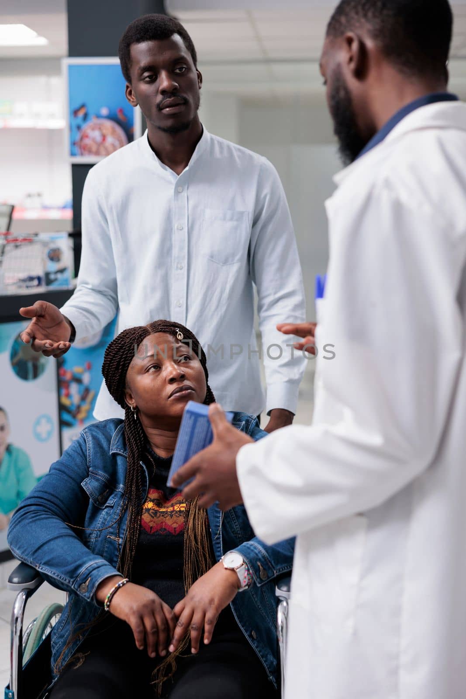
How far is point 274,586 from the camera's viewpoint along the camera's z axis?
151 cm

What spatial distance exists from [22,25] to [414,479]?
5852mm

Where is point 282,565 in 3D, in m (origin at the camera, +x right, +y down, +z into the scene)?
(0.10, 0.44, 1.39)

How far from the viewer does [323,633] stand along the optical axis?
0.88m

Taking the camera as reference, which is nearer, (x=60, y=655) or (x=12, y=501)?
(x=60, y=655)

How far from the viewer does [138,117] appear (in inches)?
153

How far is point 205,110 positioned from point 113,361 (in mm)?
4800

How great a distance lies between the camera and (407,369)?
74 cm

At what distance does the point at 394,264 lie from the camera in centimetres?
74

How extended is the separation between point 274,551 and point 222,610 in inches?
6.0

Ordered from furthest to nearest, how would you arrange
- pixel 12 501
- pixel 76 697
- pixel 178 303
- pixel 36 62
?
pixel 36 62 → pixel 12 501 → pixel 178 303 → pixel 76 697

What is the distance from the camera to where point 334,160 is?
19.5 feet

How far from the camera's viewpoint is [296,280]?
1.94m

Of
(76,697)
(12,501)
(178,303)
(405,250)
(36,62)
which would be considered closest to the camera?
(405,250)

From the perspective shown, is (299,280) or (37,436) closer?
(299,280)

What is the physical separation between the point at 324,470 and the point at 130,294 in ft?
4.16

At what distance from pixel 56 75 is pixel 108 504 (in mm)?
6643

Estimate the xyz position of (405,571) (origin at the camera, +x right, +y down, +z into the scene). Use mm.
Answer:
(206, 265, 823)

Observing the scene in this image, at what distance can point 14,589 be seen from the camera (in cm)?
141

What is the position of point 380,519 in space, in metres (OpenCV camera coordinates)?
(0.18, 0.21, 0.84)

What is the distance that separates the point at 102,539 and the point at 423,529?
2.90 feet

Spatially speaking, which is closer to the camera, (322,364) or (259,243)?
(322,364)

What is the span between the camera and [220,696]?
1249mm
